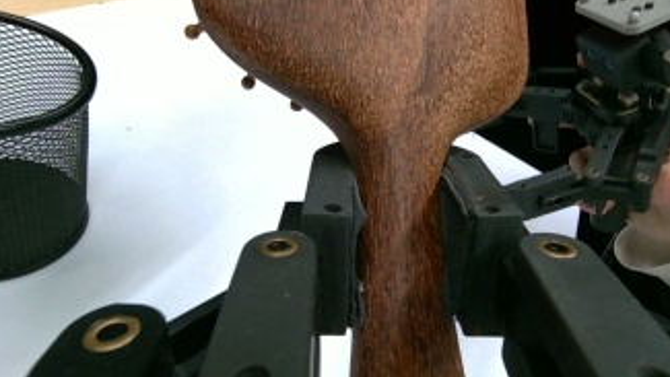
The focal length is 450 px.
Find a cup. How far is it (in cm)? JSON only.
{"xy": [1, 139], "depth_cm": 16.5}
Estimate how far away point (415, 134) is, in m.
0.091
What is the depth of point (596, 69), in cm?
26.9
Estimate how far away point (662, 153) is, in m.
0.242
